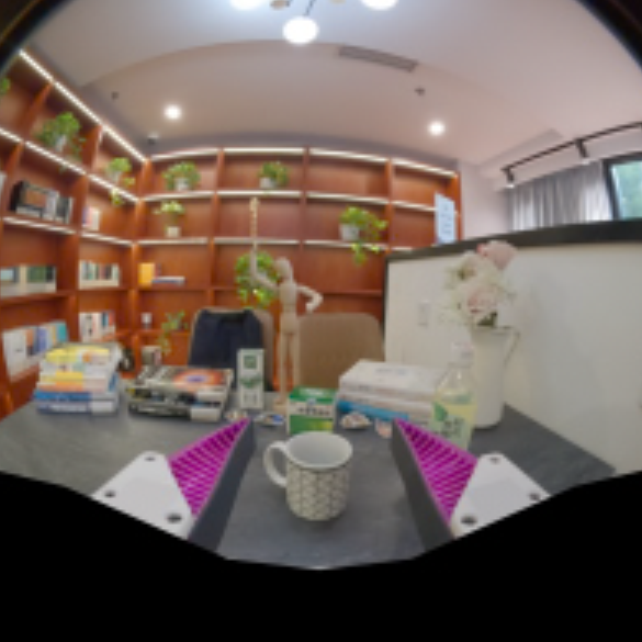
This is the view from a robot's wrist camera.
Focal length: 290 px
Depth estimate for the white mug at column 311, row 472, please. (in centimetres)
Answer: 27 centimetres, roughly.
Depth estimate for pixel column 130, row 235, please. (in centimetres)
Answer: 237 centimetres, roughly.
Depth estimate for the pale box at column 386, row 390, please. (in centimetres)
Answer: 55 centimetres, roughly.
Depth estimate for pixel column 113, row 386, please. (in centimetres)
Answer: 52 centimetres, roughly.
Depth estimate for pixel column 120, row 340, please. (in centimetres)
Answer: 236 centimetres, roughly.
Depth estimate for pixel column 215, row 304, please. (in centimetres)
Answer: 253 centimetres, roughly.
